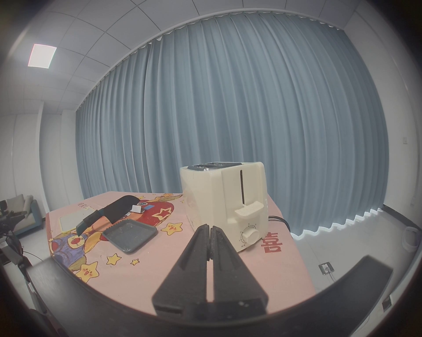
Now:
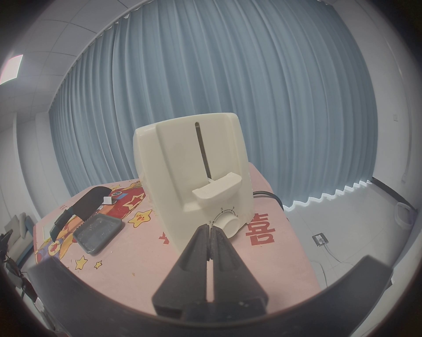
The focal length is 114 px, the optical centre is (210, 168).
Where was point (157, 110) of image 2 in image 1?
[182, 133]
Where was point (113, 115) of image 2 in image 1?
[141, 131]
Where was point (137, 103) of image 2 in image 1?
[165, 124]
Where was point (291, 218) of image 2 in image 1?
[299, 245]
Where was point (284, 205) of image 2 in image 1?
[293, 232]
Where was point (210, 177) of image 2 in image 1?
[243, 203]
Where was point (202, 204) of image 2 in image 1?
[238, 219]
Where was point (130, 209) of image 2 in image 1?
[160, 220]
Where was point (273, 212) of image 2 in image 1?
[282, 232]
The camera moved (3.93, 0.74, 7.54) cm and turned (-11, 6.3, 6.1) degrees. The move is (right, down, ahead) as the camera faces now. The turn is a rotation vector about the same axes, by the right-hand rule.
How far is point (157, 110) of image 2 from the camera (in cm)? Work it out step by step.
Same point in image 1: (182, 133)
Lens distortion: too large to triangulate
Depth by eye ~ 87.6 cm
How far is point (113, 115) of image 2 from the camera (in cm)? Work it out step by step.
Same point in image 1: (141, 131)
Lens distortion: too large to triangulate
Depth by eye ~ 90.3 cm
